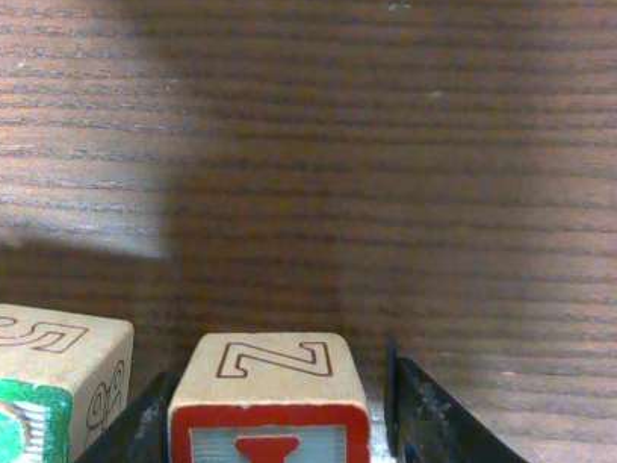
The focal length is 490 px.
Of the spot at <507, 456> and the spot at <212, 90>, the one nearer the lens is the spot at <507, 456>.
For the spot at <442, 403> versus the spot at <339, 306>, the deeper object is the spot at <339, 306>.
Relative to the camera, the spot at <596, 303> sits at a depth of 10.3cm.
Going straight from the spot at <339, 306> to the spot at <38, 341> covers 5.6cm.
In camera coordinates, the spot at <399, 27> has a depth of 9.4cm.
Measured in 3D, the distance from the spot at <596, 303> to the spot at <399, 27> is 6.8cm.
Looking through the camera, the spot at <38, 341> is about 8.0cm away.
